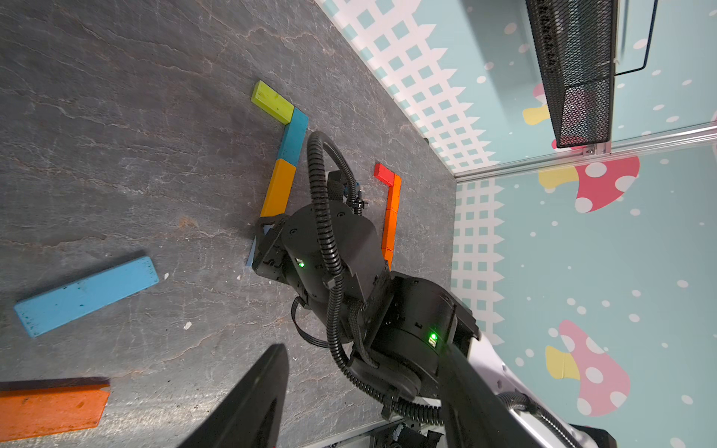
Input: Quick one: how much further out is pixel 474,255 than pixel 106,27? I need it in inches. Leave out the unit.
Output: 25.1
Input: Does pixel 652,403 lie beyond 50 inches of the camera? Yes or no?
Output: no
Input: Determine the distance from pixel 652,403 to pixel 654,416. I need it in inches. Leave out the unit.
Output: 0.9
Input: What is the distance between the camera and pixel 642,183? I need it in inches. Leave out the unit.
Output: 26.6
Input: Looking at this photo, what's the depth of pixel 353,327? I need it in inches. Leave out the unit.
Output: 7.4
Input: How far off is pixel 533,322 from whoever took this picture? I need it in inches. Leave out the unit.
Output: 28.7
